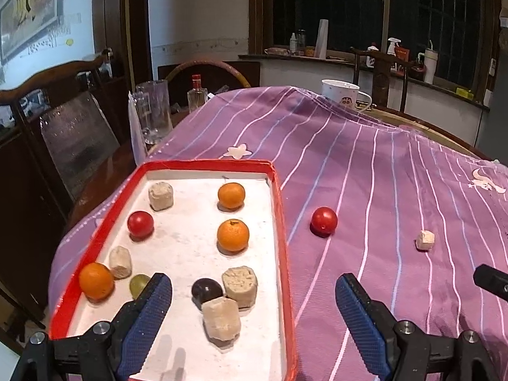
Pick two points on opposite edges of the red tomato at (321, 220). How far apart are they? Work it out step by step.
Physical size ≈ 3.1 cm
Edges: (311, 218), (337, 225)
Size in pixels = √((337 − 311)² + (225 − 218)²) = 27 px
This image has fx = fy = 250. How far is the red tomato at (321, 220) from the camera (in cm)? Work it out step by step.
Distance from the camera = focal length × physical size ÷ size in pixels = 250 × 3.1 ÷ 27 = 28.7 cm
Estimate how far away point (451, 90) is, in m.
1.241
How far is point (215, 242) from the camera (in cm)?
27.0
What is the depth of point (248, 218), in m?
0.300
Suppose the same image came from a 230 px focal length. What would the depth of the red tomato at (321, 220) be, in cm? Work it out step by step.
Distance from the camera = focal length × physical size ÷ size in pixels = 230 × 3.1 ÷ 27 = 26.4 cm
